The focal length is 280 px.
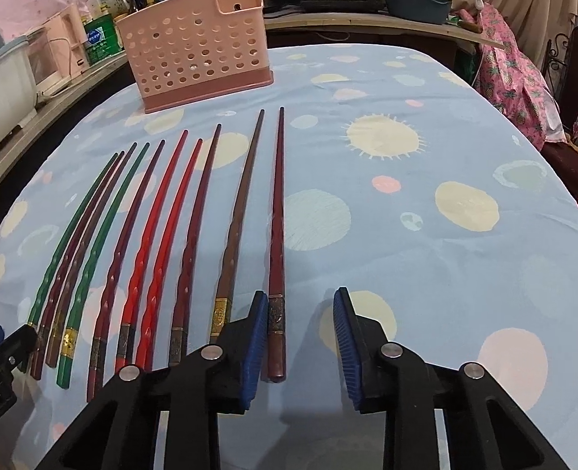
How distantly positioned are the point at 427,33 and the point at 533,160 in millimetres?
683

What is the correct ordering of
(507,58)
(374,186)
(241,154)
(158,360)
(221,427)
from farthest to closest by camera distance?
(507,58) > (241,154) > (374,186) > (158,360) > (221,427)

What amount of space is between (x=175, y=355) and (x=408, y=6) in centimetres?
95.6

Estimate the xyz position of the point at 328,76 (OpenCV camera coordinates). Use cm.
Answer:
(4.9, -20.3, 31.2)

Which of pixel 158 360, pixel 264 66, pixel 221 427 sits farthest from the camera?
pixel 264 66

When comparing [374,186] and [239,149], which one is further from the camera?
[239,149]

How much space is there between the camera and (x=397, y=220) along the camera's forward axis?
0.154m

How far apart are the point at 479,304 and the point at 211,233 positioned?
0.157m

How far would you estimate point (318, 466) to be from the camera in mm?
82

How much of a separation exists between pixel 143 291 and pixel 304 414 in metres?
0.111

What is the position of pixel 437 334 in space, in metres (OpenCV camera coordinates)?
(0.068, 0.046, 0.109)

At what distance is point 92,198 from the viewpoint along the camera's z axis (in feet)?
0.693

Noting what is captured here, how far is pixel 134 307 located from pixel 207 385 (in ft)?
0.318

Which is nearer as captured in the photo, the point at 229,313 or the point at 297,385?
the point at 297,385

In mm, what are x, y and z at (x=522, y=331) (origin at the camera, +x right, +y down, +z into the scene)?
(118, 50, 98)

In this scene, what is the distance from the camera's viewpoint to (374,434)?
0.087m

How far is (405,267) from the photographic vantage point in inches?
5.28

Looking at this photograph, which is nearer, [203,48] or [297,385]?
[297,385]

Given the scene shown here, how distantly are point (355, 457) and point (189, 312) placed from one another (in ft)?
0.343

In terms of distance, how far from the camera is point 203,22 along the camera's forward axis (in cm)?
24.1

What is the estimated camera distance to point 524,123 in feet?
2.069

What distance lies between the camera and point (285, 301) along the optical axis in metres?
0.132

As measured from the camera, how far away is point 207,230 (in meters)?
0.168
